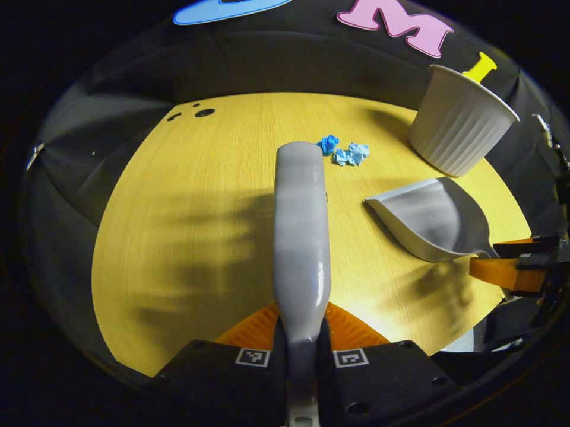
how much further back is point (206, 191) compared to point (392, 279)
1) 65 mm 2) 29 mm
1
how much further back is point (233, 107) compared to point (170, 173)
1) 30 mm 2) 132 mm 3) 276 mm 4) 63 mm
2
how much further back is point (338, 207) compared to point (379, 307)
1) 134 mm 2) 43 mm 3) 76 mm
3
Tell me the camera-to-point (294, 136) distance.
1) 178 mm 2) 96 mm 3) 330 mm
3
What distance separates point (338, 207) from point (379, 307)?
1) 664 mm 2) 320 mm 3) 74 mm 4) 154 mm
4
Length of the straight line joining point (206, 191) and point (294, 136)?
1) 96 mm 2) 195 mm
2
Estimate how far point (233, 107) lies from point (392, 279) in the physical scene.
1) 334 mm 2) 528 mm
2
